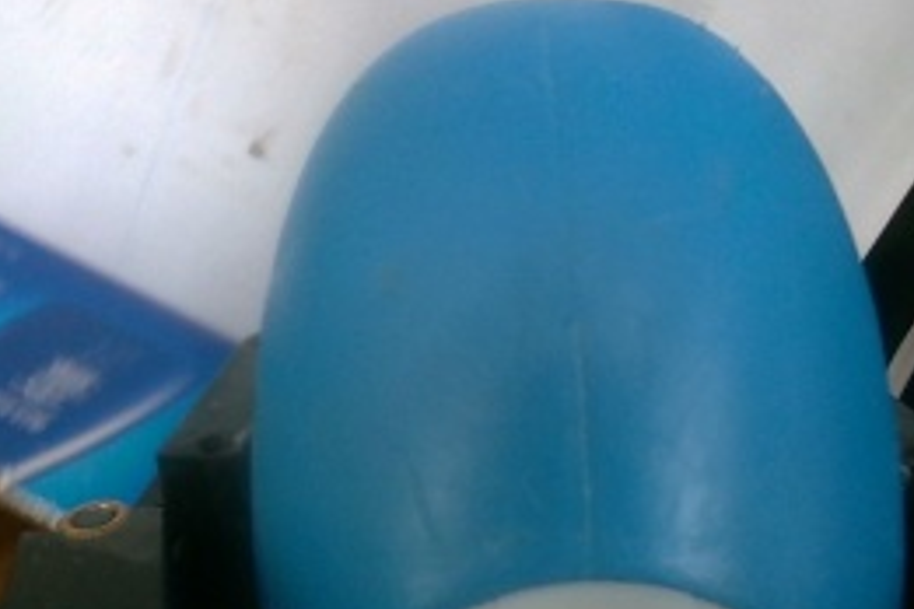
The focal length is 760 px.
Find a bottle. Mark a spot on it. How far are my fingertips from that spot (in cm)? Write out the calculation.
Where the fingertips would meet: at (517, 401), depth ~ 11.4 cm
Bottle: at (569, 281), depth ~ 6.8 cm
Forward = object depth - fingertip depth = 6.8 - 11.4 = -4.6 cm
Right of the fingertips ~ 0.1 cm
Down from the fingertips ~ -1.4 cm
Total distance = sqrt(forward**2 + right**2 + down**2) = sqrt((-4.6)**2 + 0.1**2 + (-1.4)**2) = 4.8 cm
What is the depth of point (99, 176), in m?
0.34
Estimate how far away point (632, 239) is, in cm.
6.9
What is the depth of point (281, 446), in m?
0.07
